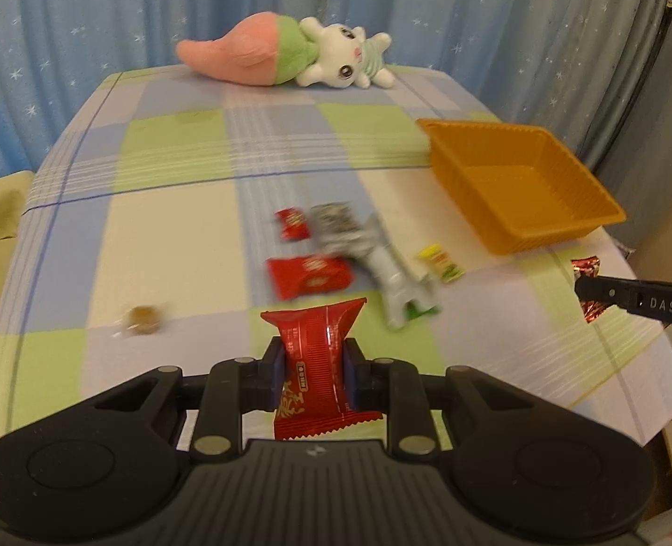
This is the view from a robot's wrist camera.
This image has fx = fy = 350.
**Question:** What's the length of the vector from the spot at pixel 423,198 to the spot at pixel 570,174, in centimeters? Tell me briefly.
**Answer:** Around 27.4 centimeters.

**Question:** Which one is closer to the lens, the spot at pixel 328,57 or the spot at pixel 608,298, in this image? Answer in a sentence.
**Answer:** The spot at pixel 608,298 is the nearer one.

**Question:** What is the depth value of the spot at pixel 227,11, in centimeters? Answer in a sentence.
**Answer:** The depth is 61.4 centimeters.

